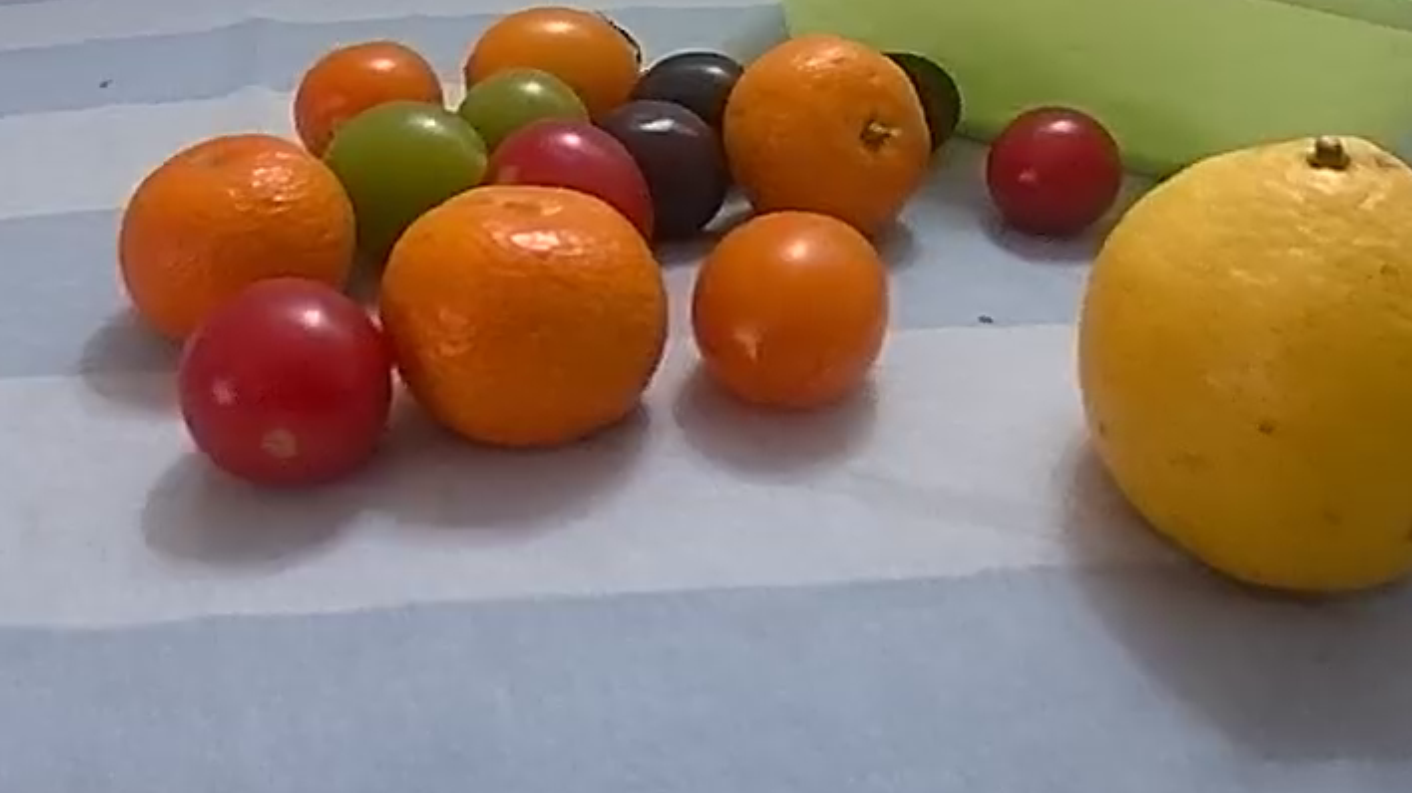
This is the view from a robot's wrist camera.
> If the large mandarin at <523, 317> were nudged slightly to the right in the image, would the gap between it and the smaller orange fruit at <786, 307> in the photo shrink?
yes
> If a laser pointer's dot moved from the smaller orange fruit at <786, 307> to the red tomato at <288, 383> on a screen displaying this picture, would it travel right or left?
left
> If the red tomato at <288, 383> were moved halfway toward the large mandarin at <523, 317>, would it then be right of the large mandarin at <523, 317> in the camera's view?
no
